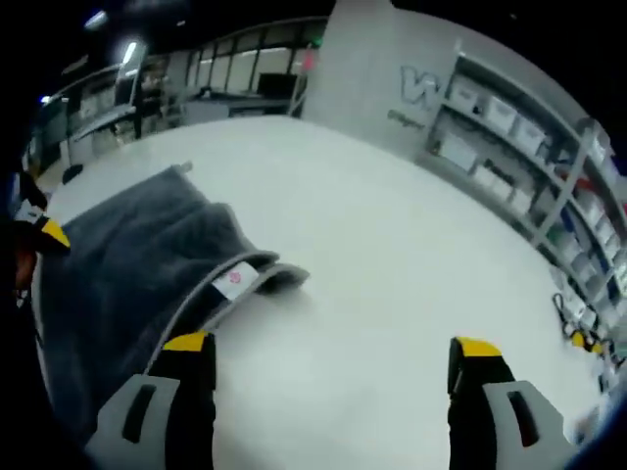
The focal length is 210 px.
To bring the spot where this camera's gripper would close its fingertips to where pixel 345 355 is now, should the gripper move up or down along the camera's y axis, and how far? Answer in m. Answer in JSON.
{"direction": "down", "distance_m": 0.043}

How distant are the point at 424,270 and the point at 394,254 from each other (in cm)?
5.2

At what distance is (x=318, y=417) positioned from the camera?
11.7 cm

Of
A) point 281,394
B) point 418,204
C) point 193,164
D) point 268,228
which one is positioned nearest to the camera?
point 281,394

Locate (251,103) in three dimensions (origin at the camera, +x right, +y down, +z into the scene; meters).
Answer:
(-0.863, -1.607, 1.844)

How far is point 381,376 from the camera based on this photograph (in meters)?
0.153

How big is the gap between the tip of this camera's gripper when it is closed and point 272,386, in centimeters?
7.6

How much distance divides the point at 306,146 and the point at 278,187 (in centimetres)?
30.2

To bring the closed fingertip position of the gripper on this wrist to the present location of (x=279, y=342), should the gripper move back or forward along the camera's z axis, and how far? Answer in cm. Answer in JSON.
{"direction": "forward", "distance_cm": 3.2}

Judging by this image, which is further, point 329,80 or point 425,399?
point 329,80

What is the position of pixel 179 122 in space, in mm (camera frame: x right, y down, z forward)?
(-2185, -1804, 2091)

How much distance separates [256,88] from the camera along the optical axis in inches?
125.37

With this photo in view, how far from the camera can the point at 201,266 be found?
155mm

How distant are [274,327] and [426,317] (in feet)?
0.557

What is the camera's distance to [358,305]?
0.208 metres

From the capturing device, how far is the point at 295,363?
148mm

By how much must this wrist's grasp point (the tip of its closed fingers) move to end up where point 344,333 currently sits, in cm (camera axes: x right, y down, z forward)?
(0.5, 2.8, 5.3)

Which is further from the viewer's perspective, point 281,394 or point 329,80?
point 329,80

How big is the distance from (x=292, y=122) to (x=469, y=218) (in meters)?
0.852

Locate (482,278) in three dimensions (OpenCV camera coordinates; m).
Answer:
(0.286, 0.063, 0.301)

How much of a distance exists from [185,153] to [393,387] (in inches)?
23.60

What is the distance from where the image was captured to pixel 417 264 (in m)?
0.283

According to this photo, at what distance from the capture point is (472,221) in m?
0.500

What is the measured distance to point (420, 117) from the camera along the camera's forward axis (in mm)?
1922

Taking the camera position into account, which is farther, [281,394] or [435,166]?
[435,166]

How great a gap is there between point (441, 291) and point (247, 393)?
26.1cm

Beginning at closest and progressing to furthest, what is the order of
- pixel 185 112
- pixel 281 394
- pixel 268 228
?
1. pixel 281 394
2. pixel 268 228
3. pixel 185 112
